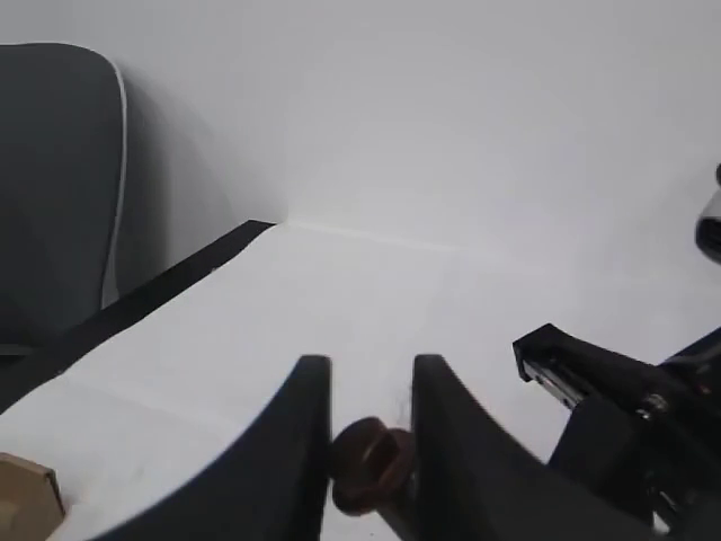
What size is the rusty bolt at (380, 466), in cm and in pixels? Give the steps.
True span ≈ 1.6 cm
Edge pixels: (330, 466), (412, 466)
Span in pixels = 412 - 330 = 82 px
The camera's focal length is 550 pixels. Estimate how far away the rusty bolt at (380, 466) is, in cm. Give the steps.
Distance from the camera = focal length · true span / span in pixels = 550 · 1.6 / 82 = 10.7 cm
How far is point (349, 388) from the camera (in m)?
0.49
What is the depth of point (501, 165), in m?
0.66
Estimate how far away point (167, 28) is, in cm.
76.9
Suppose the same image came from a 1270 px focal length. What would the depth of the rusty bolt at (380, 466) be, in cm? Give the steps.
Distance from the camera = focal length · true span / span in pixels = 1270 · 1.6 / 82 = 24.8 cm
